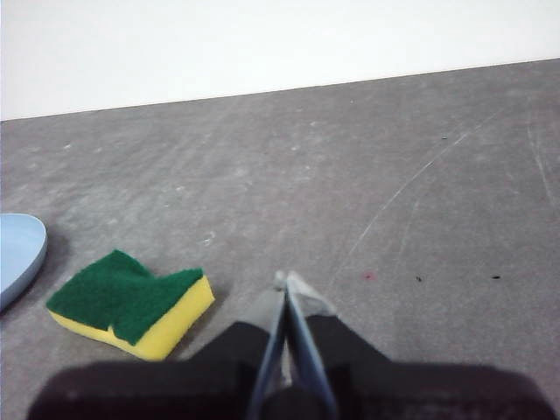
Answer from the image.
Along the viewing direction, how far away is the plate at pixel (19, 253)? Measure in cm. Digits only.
40.4

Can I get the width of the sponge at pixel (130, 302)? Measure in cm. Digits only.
6.1

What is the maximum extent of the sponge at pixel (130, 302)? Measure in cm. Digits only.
10.0

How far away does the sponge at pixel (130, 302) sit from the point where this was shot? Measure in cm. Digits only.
27.6

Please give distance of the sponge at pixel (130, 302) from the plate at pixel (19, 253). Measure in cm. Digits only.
20.9

